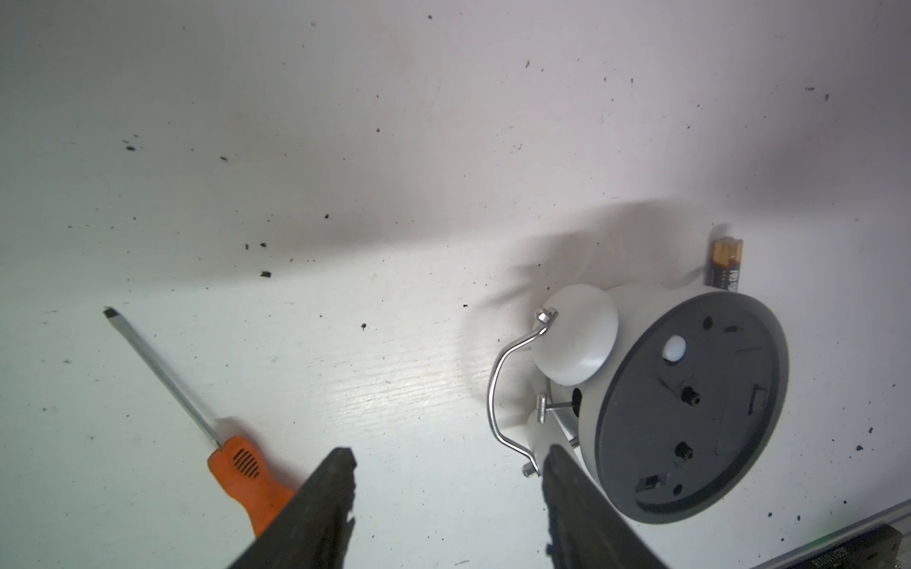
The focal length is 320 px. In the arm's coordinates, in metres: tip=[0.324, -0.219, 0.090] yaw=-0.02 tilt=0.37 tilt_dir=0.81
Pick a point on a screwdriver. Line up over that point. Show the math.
Screwdriver: at (237, 468)
Going straight down, the gripper lands at: (413, 349)
Gap right in the image ≈ -0.084 m
Gap up in the image ≈ -0.041 m
Image right, in the arm's axes = (cos(yaw), sin(yaw)) = (cos(-0.02), sin(-0.02)) = (1.000, -0.020)
Image up, in the arm's axes = (-sin(yaw), cos(yaw)) = (0.020, 1.000)
Move = gap right × image right + gap up × image up = -0.084 × (1.000, -0.020) + (-0.041) × (0.020, 1.000) = (-0.085, -0.039) m
Target = tip + move = (0.324, -0.219) + (-0.085, -0.039) = (0.239, -0.258) m
Distance to move = √((-0.085)² + (-0.039)²) = 0.094 m
Lined up before moving (within 0.02 m)? 0.094 ≥ 0.02, so no
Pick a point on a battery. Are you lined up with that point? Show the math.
Battery: at (726, 264)
Going straight down, the gripper lands at: (413, 349)
Gap right in the image ≈ 0.195 m
Gap up in the image ≈ 0.038 m
Image right, in the arm's axes = (cos(yaw), sin(yaw)) = (cos(-0.02), sin(-0.02)) = (1.000, -0.020)
Image up, in the arm's axes = (-sin(yaw), cos(yaw)) = (0.020, 1.000)
Move = gap right × image right + gap up × image up = 0.195 × (1.000, -0.020) + 0.038 × (0.020, 1.000) = (0.196, 0.034) m
Target = tip + move = (0.324, -0.219) + (0.196, 0.034) = (0.520, -0.185) m
Distance to move = √(0.196² + 0.034²) = 0.199 m
Lined up (within 0.02 m)? 0.199 ≥ 0.02, so no
